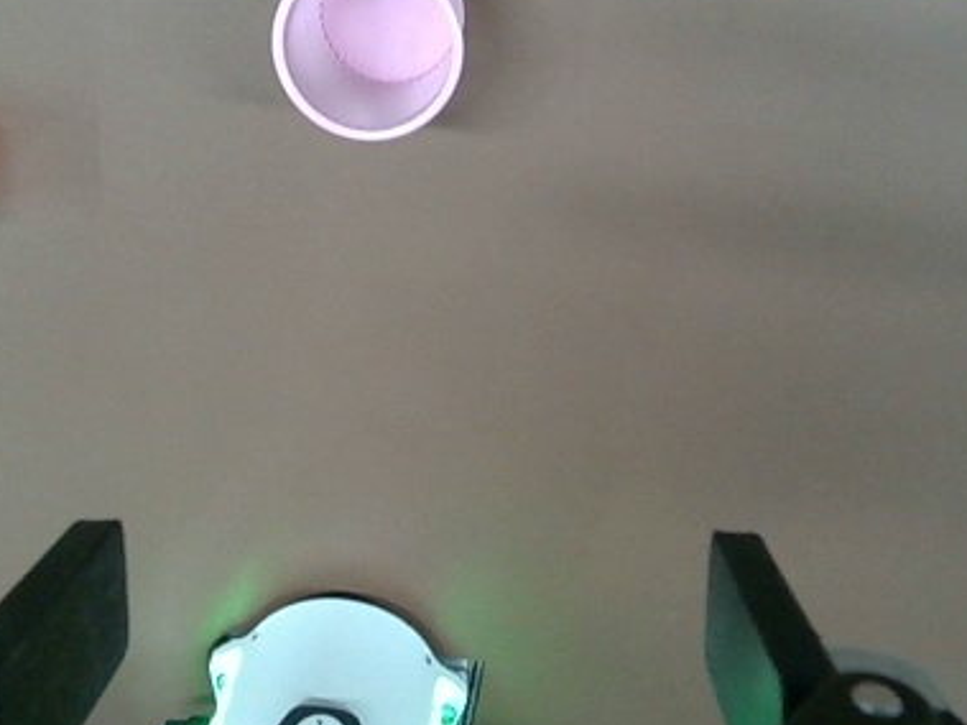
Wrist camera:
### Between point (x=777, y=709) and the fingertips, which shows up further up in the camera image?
the fingertips

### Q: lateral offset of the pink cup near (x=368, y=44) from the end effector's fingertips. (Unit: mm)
52 to the left

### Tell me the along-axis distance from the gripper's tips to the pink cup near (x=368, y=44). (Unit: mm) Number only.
401

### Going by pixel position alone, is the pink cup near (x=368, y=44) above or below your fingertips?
above

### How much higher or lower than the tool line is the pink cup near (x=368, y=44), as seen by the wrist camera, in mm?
124 up

